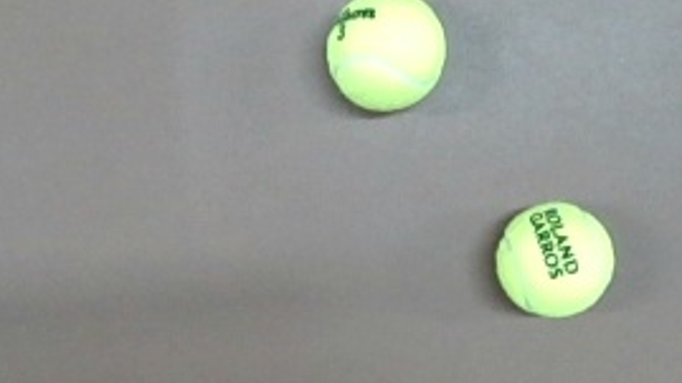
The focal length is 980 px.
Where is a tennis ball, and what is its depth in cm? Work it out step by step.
Position in the image: (386, 44)
Endpoints: (328, 50), (444, 50)
Span in the image = 444 - 328 = 116 px
Physical span ≈ 6.5 cm
Distance from the camera = focal length * physical span / span in the image = 980 * 6.5 / 116 = 54.9 cm
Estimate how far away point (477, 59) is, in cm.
59.3
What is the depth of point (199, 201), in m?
0.609
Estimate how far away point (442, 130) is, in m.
0.601
